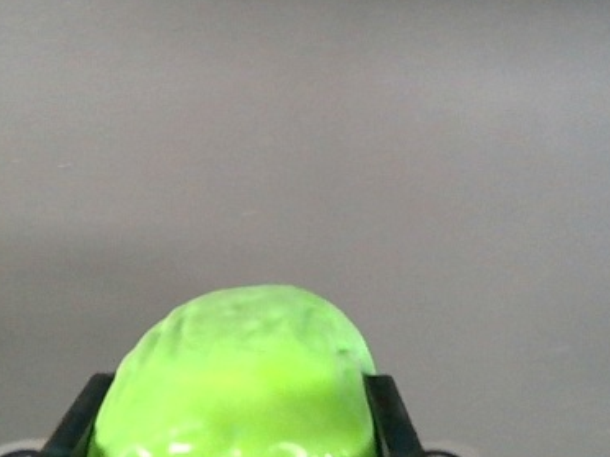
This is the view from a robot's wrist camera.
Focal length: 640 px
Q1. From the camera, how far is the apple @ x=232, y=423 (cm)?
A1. 11.9

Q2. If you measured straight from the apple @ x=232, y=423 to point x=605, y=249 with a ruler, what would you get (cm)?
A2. 49.2

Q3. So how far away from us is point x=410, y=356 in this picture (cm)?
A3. 55.7

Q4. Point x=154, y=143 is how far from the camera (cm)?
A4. 52.0

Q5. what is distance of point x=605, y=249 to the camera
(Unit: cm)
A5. 53.6

